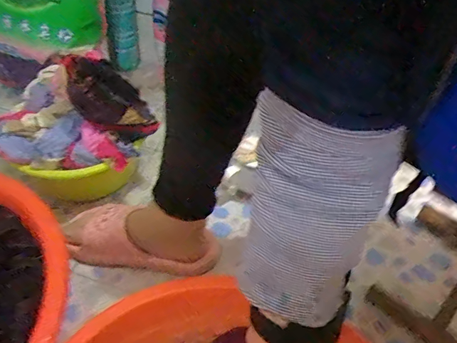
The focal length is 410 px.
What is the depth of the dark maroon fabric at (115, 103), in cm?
64.6
